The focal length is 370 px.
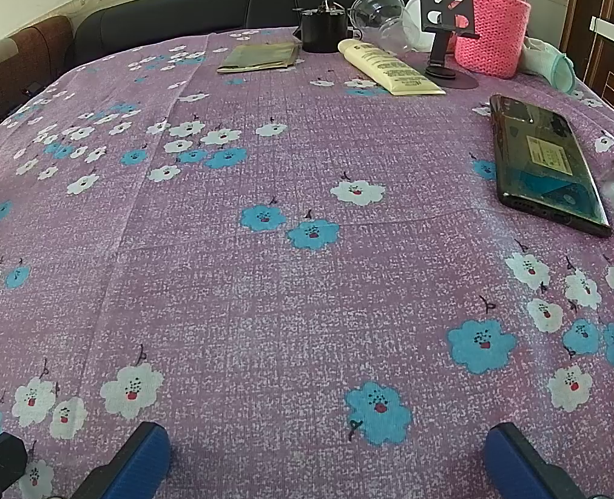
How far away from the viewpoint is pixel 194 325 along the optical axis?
0.140 meters

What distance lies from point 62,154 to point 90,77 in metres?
0.310

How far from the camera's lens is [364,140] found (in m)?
0.238

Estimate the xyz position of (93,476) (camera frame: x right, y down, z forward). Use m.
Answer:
(-0.052, 0.050, 0.065)

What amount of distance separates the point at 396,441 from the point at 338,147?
7.13 inches

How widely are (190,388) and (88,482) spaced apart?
2.31 inches

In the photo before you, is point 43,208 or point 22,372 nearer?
point 22,372

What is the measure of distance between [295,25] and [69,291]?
1.362 m

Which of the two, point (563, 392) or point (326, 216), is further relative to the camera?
point (326, 216)

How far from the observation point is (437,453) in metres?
0.098

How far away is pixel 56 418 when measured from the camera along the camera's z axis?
0.110 meters

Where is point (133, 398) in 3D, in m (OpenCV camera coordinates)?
(-0.064, 0.051, 0.117)

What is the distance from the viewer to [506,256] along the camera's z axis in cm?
15.8

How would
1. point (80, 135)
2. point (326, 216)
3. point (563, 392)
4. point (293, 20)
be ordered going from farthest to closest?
point (293, 20) → point (80, 135) → point (326, 216) → point (563, 392)

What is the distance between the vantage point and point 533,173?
0.647 feet

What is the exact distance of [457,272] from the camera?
152mm

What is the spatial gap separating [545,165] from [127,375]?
25.8 cm

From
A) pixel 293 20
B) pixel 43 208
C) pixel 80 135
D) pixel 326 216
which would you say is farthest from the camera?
pixel 293 20

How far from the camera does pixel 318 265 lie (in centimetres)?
15.9

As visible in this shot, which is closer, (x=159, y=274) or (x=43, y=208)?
(x=159, y=274)

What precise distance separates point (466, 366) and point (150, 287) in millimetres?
134

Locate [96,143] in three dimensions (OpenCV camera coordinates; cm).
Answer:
(-17.9, -9.8, 27.5)

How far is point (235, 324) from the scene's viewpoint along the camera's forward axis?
0.139 meters
